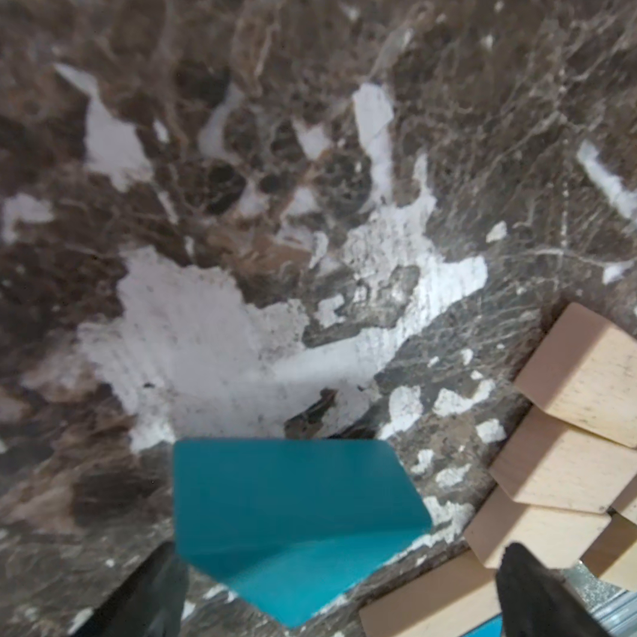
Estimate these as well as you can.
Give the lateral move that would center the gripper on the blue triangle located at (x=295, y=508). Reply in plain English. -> From here, 1.0 cm left.
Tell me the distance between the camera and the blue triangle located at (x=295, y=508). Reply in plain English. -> Roughly 8.6 cm from the viewpoint.
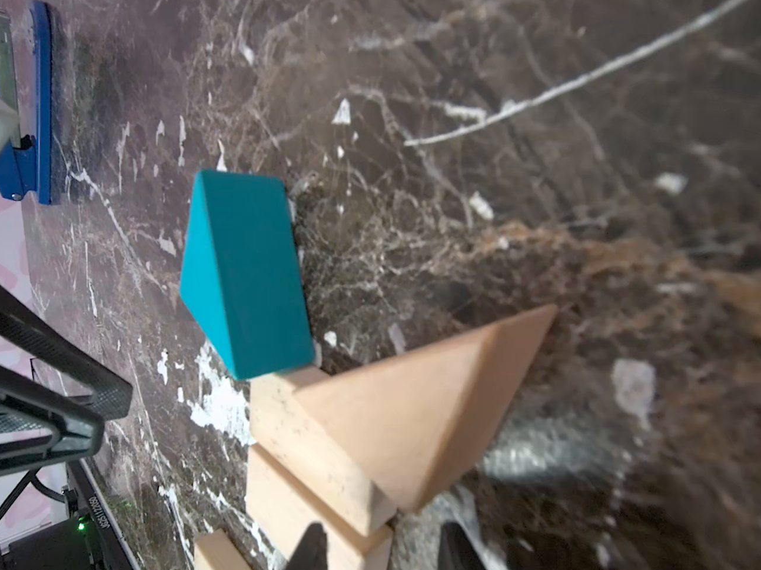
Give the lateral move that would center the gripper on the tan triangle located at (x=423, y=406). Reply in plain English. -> From here, 0.7 cm right.
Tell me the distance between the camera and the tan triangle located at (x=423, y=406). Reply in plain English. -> Roughly 7.0 cm from the viewpoint.
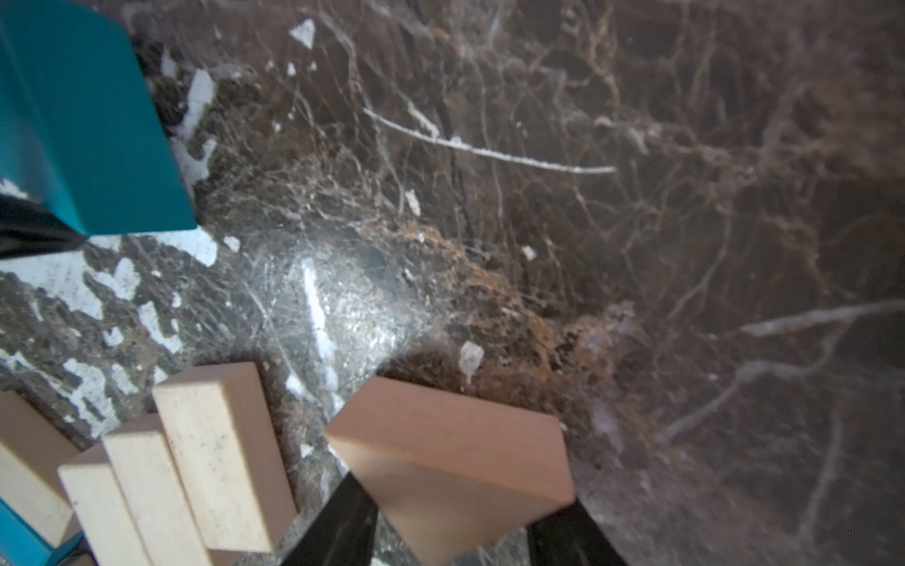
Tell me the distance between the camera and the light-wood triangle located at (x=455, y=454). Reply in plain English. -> Roughly 7.2 cm from the viewpoint.
